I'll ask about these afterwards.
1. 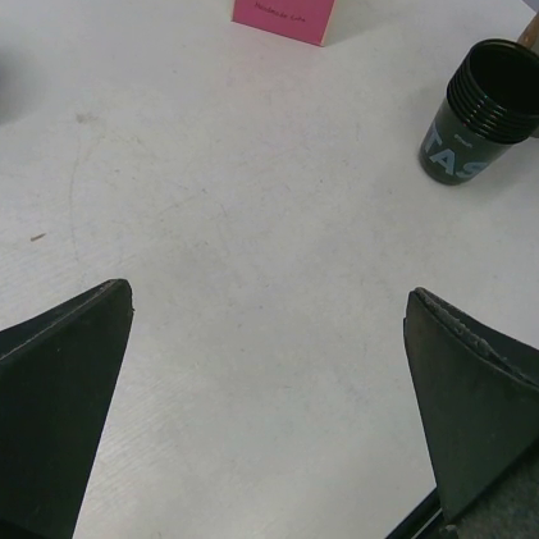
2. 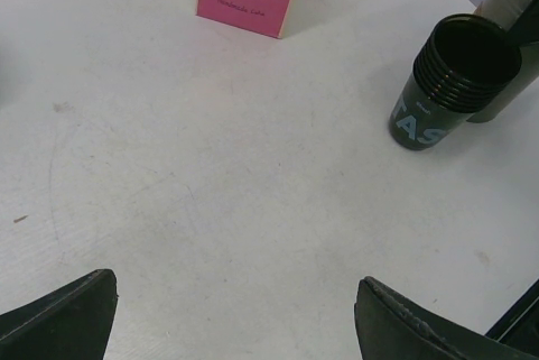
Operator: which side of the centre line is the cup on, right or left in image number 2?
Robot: Right.
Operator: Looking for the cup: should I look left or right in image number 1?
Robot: Right.
